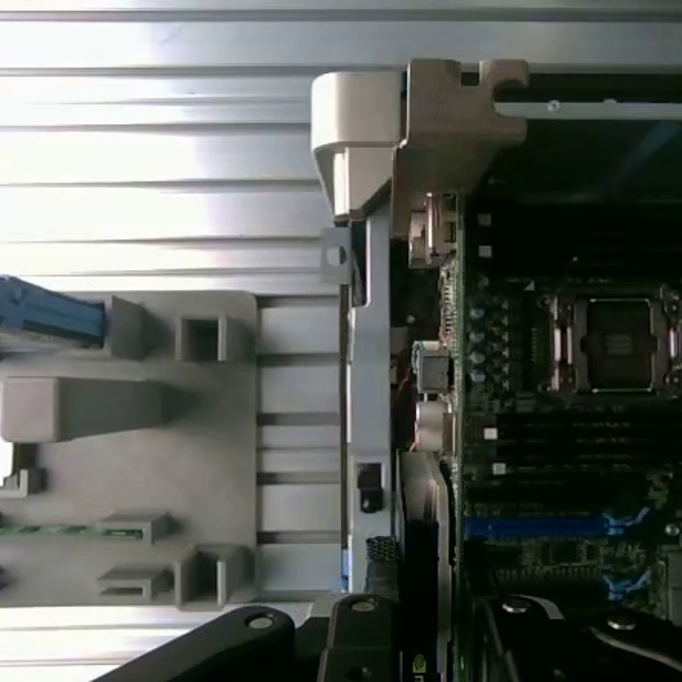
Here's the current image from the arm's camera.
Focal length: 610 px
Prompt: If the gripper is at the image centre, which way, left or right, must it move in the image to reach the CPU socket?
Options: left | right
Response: right

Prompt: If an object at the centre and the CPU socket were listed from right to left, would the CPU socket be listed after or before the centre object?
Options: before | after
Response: before

